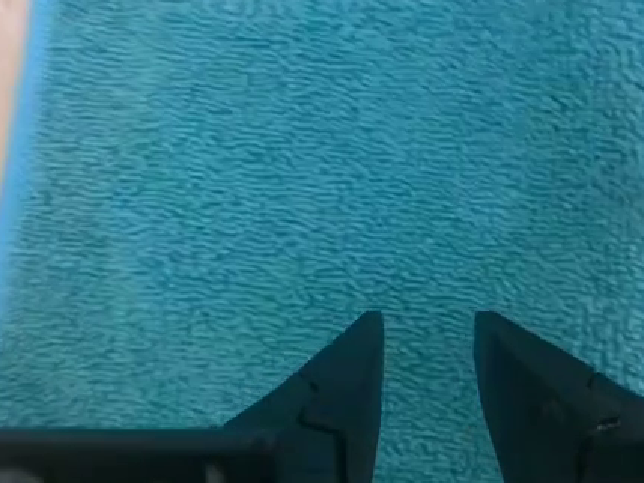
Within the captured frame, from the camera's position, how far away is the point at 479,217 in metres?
0.118

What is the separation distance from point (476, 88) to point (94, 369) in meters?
0.120

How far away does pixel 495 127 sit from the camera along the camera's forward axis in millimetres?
119

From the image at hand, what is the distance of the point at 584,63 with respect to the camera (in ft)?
0.389

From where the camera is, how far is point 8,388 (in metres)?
0.132

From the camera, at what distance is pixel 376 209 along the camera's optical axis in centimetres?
12.1

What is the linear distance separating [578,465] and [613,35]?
111 mm

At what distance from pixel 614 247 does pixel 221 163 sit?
0.101 m

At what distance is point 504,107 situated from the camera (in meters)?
0.120

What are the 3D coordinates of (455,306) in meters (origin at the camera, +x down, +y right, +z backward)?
(0.016, 0.033, -0.116)

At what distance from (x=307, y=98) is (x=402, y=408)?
81 mm

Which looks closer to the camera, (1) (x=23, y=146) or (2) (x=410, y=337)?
(2) (x=410, y=337)

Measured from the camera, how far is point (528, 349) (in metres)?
0.079

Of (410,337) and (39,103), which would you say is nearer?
(410,337)

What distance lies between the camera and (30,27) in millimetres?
141

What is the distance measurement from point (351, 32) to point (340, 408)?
0.100 metres

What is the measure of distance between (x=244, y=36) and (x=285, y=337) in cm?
7.9

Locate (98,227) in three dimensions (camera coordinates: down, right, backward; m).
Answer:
(-0.003, -0.056, -0.132)

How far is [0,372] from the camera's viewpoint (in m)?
0.132

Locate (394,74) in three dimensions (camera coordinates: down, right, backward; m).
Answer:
(-0.043, 0.019, -0.125)
